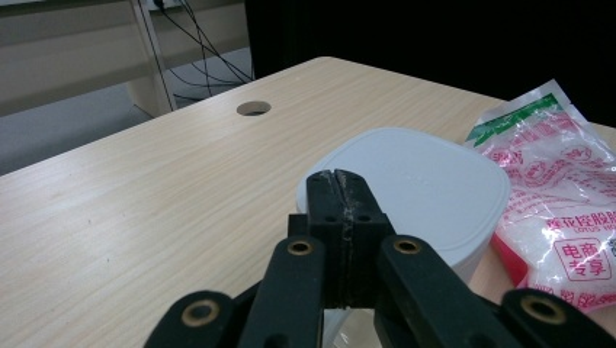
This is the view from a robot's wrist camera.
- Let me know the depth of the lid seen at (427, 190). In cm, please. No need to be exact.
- 12 cm
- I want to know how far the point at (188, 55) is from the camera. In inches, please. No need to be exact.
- 63 in
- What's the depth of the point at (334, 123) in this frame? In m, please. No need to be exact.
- 0.43 m
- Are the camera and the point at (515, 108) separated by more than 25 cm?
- yes
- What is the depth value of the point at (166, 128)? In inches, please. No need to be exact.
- 17 in
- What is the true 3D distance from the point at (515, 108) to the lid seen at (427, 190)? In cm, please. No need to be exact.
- 27 cm
